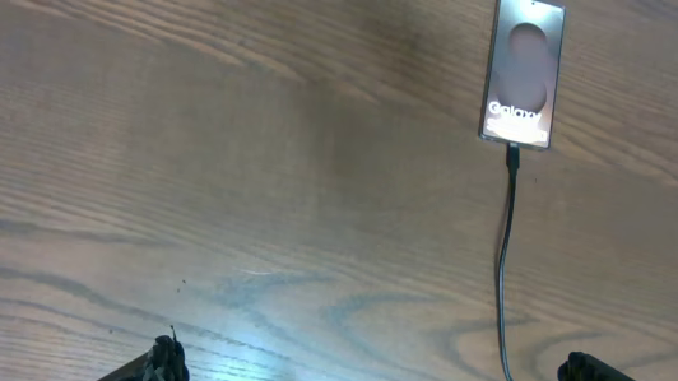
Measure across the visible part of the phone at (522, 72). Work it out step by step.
Actual size: about 7.6 cm
Opposite edges: (488, 68), (557, 77)
Size in the image = sqrt((557 - 488)^2 + (77 - 68)^2) = 70 px
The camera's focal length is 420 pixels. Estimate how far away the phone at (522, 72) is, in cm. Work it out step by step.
Distance = focal length * actual size / size in the image = 420 * 7.6 / 70 = 45.6 cm
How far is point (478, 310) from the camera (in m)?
0.420
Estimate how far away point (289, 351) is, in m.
0.387
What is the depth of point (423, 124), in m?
0.423
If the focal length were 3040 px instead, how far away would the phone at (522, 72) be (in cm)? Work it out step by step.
Distance = focal length * actual size / size in the image = 3040 * 7.6 / 70 = 330.1 cm
